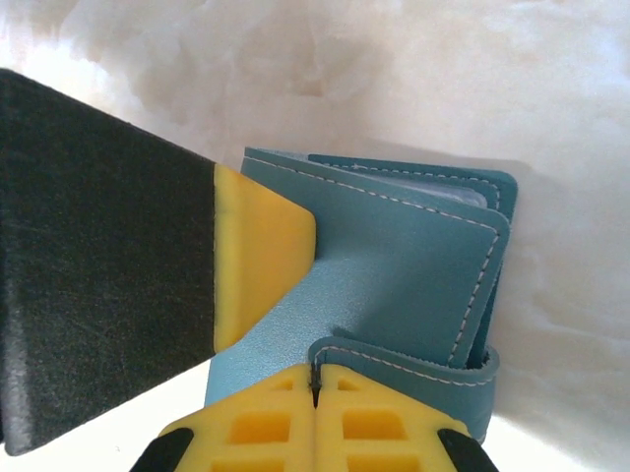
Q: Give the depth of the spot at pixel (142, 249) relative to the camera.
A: roughly 63 millimetres
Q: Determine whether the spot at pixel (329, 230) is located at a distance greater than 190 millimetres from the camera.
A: no
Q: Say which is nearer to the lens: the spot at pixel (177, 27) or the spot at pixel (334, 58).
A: the spot at pixel (334, 58)
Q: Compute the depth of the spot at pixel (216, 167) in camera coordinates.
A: roughly 71 millimetres
